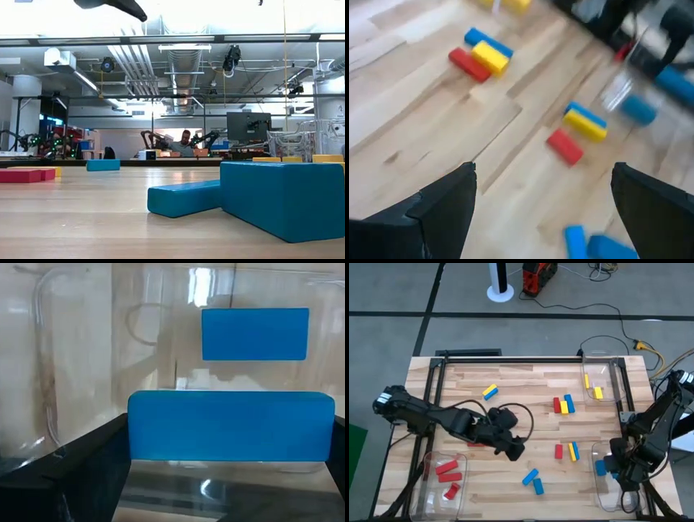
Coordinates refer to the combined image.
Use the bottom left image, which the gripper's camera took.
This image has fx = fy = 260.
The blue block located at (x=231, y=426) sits 14mm from the gripper's fingertips.
